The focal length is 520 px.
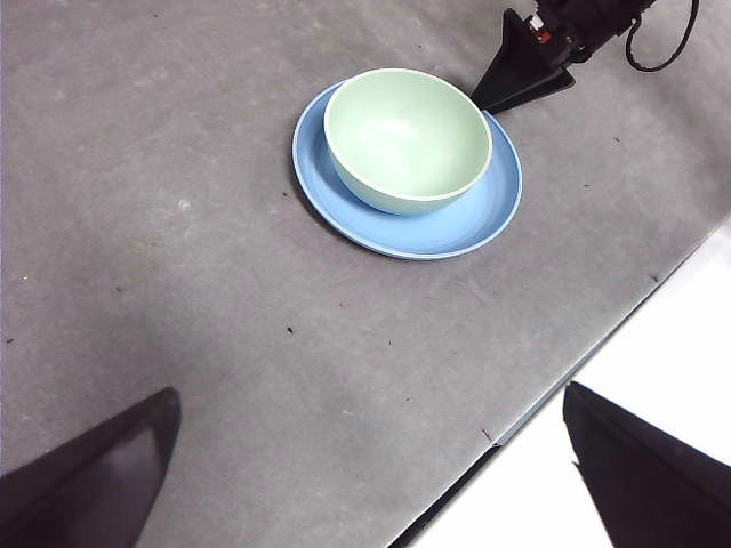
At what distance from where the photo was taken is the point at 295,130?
16.88 inches

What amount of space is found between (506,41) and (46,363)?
0.435 meters

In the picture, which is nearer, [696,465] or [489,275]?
[696,465]

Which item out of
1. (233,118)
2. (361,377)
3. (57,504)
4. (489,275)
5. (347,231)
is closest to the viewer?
(57,504)

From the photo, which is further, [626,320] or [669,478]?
[626,320]

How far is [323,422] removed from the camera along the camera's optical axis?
0.351 metres

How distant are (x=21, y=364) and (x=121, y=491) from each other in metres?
0.300

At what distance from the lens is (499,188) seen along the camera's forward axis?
46.0cm

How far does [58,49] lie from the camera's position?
465mm

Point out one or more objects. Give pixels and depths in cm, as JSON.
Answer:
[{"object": "bowl", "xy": [407, 137], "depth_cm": 48.2}]

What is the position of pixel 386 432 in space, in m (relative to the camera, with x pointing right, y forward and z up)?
(0.009, 0.356, -0.108)

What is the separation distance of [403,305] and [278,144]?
184 millimetres

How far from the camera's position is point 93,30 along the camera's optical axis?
48.3cm

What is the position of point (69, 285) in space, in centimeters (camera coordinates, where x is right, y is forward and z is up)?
(-21.4, 36.6, -0.8)

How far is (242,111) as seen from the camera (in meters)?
0.468

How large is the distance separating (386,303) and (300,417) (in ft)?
0.355

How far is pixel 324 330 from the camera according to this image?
1.254 ft

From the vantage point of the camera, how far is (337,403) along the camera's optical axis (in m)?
0.359
